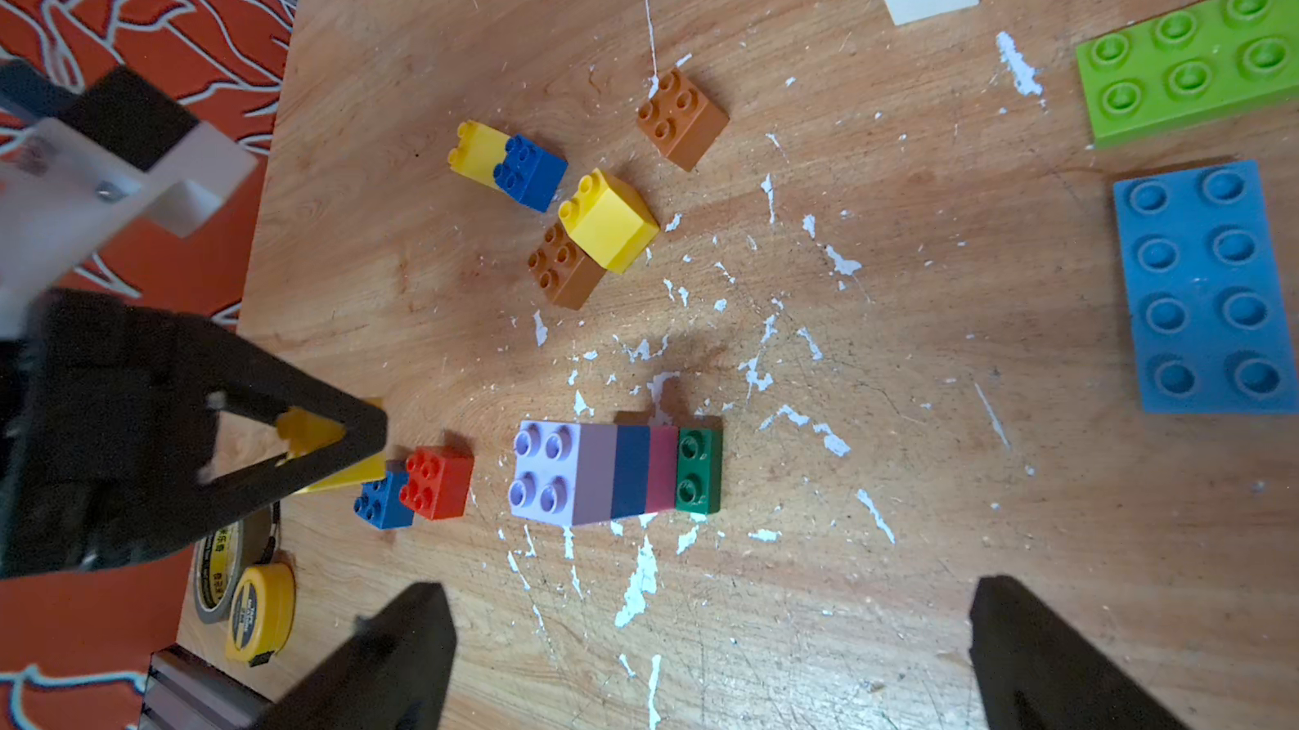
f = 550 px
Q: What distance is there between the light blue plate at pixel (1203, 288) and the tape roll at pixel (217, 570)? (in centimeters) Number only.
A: 67.2
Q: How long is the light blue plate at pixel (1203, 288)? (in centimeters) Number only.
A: 6.4
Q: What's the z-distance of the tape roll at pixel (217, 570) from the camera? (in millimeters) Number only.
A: 465
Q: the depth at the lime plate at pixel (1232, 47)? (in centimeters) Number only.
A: 15.8
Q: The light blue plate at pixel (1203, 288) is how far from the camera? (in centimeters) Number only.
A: 15.1
